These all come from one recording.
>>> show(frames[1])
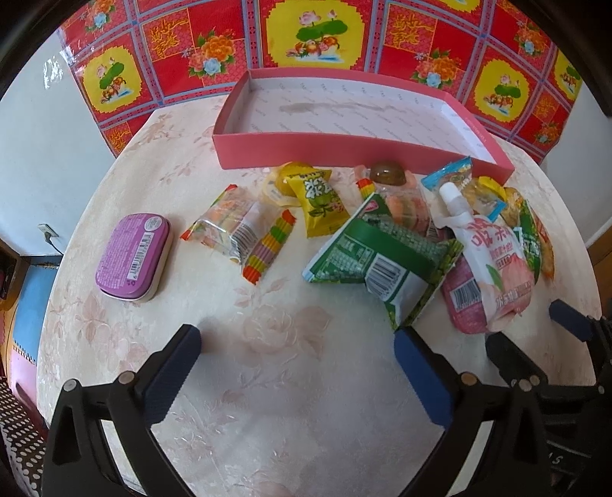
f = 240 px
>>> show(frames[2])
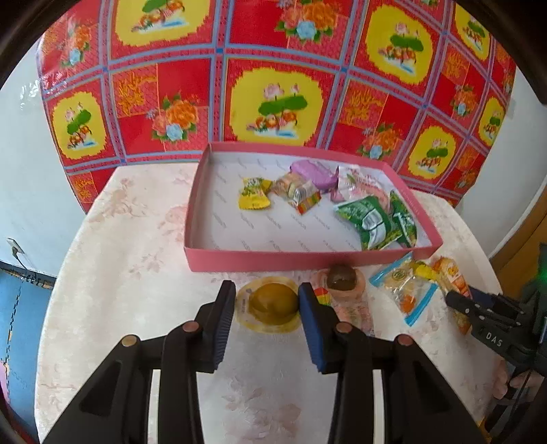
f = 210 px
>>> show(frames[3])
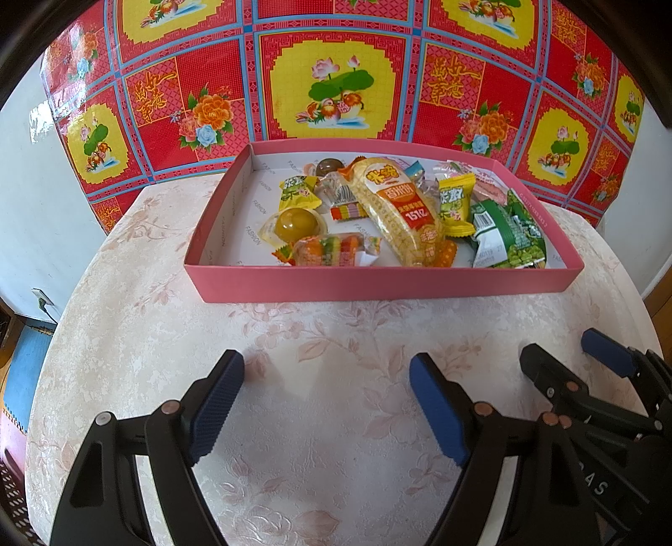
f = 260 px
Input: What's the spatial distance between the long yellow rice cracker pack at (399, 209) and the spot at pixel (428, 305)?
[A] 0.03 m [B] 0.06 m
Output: [B] 0.06 m
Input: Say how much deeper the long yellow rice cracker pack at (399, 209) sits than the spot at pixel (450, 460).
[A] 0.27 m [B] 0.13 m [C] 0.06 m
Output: [C] 0.06 m
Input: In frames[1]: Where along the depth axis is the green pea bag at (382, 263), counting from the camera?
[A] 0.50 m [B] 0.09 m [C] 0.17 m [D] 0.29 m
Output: [B] 0.09 m
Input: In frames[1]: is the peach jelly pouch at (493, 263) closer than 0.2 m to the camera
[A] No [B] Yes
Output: [B] Yes
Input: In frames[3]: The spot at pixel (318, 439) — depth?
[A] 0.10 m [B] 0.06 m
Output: [A] 0.10 m
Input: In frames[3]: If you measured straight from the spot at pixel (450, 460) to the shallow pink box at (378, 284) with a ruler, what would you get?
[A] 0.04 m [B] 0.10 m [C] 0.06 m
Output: [B] 0.10 m
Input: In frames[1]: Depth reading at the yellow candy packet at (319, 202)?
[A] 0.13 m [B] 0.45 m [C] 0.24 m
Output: [A] 0.13 m
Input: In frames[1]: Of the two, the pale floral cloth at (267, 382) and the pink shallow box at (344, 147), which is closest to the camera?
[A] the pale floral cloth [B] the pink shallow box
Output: [A] the pale floral cloth
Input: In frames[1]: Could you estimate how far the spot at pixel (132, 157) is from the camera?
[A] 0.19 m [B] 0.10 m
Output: [A] 0.19 m
